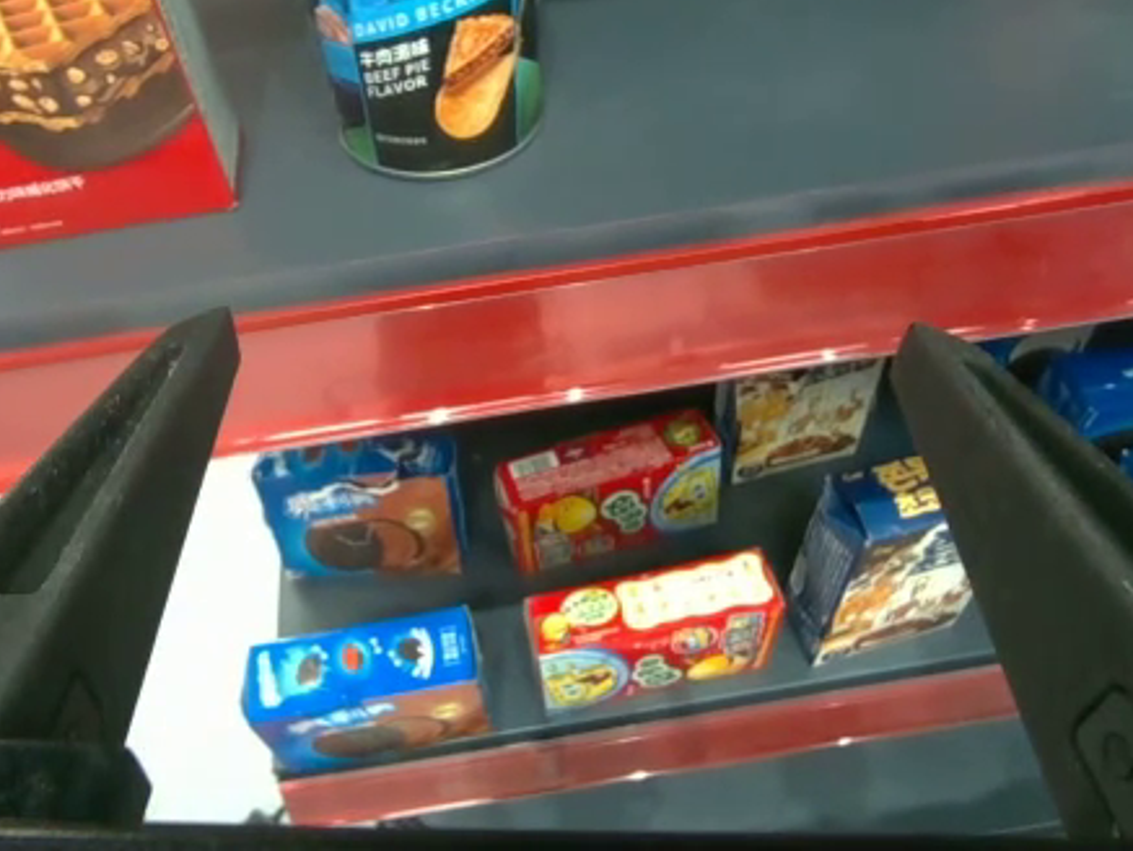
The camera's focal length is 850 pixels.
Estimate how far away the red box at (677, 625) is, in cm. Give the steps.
Physical size: about 14.6 cm
Edge pixels: (537, 656), (782, 603)
Apparent size = sqrt((782 - 537)^2 + (656 - 603)^2) = 251 px
Depth = focal length * physical size / apparent size = 850 * 14.6 / 251 = 49.4 cm
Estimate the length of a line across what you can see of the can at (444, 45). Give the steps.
Physical size: about 5.8 cm
Edge pixels: (320, 48), (538, 43)
Apparent size = sqrt((538 - 320)^2 + (48 - 43)^2) = 218 px
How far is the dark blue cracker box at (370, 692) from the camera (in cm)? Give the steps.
Physical size: about 13.0 cm
Edge pixels: (247, 715), (477, 673)
Apparent size = sqrt((477 - 247)^2 + (715 - 673)^2) = 234 px
Depth = focal length * physical size / apparent size = 850 * 13.0 / 234 = 47.2 cm
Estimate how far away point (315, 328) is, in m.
0.22
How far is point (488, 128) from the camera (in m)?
0.24
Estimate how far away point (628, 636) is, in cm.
48.8
